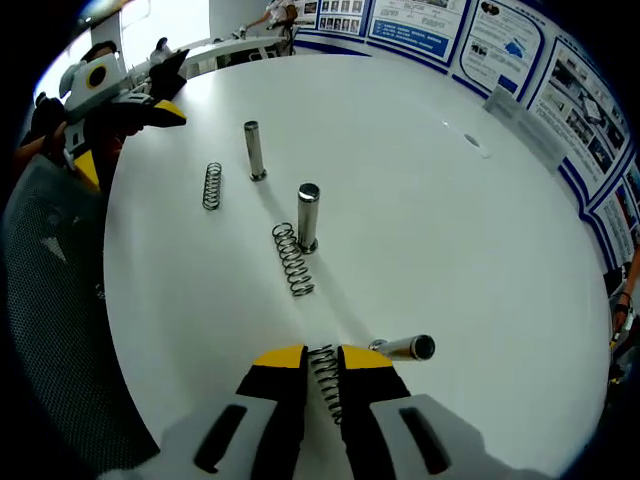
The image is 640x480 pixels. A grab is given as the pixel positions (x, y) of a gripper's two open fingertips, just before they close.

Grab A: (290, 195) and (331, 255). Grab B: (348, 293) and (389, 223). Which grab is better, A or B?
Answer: A

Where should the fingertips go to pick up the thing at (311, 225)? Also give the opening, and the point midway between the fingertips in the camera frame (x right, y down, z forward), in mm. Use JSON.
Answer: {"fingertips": [[291, 243], [320, 205]], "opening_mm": 35, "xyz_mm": [-11, -15, 133]}

